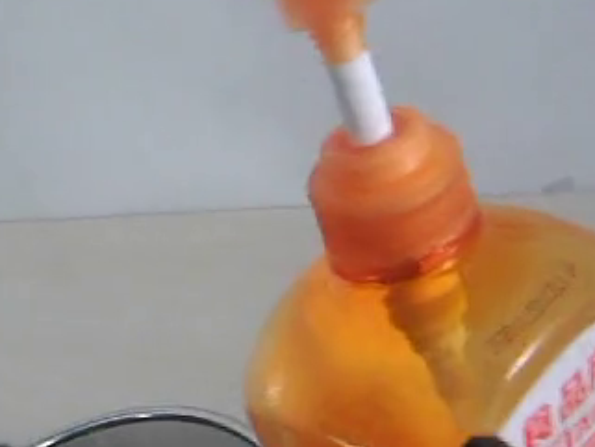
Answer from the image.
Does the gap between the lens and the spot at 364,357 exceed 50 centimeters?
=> No
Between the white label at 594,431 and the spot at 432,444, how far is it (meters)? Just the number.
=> 0.046
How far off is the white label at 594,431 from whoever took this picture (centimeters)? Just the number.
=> 21.7
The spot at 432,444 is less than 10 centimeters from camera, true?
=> No
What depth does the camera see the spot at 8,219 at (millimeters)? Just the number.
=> 996
